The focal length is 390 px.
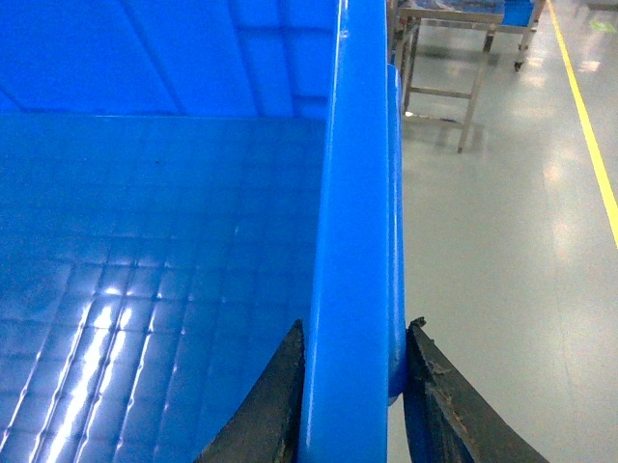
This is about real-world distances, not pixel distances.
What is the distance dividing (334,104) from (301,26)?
140 mm

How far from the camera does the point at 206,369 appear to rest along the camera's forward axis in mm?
225

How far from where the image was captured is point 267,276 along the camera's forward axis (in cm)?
24.9

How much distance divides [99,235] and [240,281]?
110 millimetres

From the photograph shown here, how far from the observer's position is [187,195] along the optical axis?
27.8 centimetres

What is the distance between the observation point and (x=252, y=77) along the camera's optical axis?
25.0 centimetres

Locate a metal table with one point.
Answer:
(454, 48)

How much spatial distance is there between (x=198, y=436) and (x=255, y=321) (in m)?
0.07

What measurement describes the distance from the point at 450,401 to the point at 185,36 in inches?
9.32

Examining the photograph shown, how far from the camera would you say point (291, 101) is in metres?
0.27

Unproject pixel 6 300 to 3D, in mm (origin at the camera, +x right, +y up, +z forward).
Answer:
(-202, -40, 251)

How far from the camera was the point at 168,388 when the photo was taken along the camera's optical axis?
0.724 ft

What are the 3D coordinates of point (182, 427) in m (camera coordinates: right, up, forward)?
(-0.073, -0.103, 0.211)

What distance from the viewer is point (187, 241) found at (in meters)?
0.26

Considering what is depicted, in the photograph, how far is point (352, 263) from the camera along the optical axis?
3.22 inches

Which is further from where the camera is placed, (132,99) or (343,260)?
(132,99)

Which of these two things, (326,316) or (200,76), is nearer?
(326,316)

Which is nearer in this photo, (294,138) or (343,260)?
(343,260)
